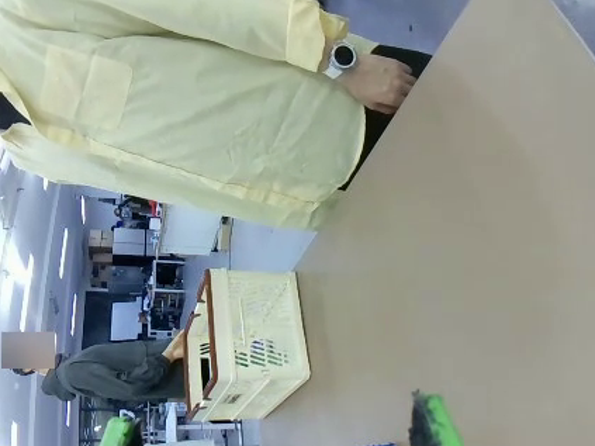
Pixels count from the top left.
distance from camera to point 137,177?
~81.5 cm
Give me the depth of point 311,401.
~97.9 cm
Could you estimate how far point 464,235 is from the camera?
~58.6 cm
